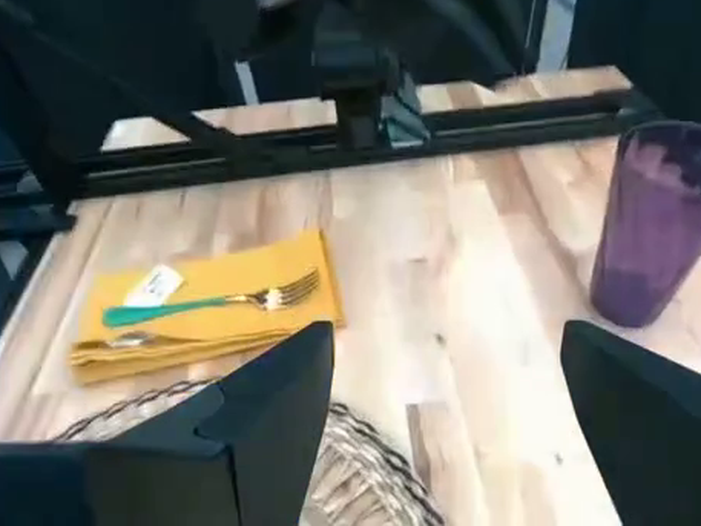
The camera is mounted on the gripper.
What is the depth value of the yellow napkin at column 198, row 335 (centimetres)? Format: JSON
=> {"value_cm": 43}
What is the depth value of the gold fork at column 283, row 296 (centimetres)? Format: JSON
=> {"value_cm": 46}
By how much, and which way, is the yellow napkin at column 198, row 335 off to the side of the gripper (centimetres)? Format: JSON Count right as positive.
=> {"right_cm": -19}
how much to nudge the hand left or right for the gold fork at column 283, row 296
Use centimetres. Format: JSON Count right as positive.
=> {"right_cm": -12}
